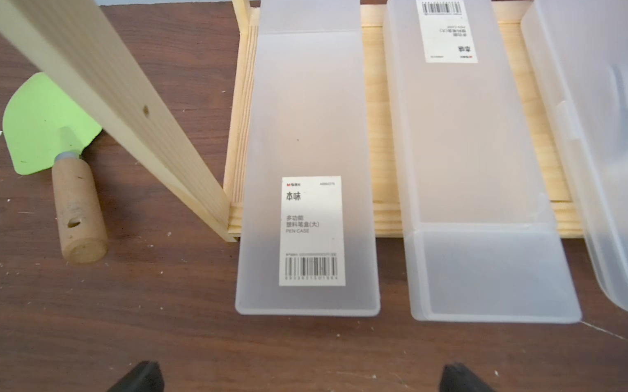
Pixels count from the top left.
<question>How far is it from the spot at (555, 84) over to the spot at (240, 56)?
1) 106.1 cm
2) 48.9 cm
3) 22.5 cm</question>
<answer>3</answer>
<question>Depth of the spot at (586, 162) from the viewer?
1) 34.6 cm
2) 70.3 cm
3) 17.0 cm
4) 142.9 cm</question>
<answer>3</answer>
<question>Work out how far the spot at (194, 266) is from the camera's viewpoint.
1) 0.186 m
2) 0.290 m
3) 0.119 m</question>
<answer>1</answer>
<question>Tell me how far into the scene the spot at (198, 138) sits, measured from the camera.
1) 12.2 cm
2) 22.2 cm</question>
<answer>2</answer>
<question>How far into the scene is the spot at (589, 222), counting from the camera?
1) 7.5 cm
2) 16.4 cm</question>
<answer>2</answer>
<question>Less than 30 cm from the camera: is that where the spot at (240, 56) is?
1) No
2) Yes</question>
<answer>2</answer>
